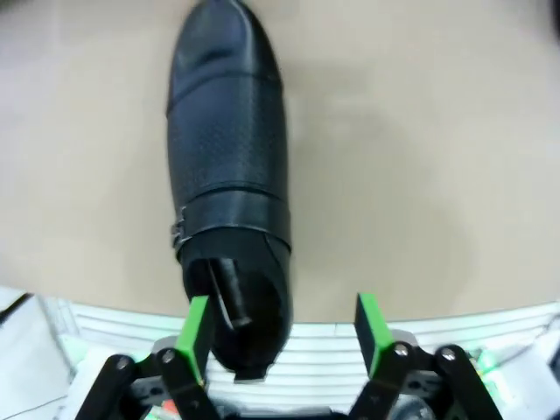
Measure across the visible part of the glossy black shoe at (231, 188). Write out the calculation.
True size ~ 7.4 cm
Edge pixels: (173, 191), (286, 187)
Size in pixels = sqrt((286 - 173)**2 + (191 - 187)**2) = 113 px
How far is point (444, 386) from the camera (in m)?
0.085
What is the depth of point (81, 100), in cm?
23.1
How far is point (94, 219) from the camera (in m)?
0.273
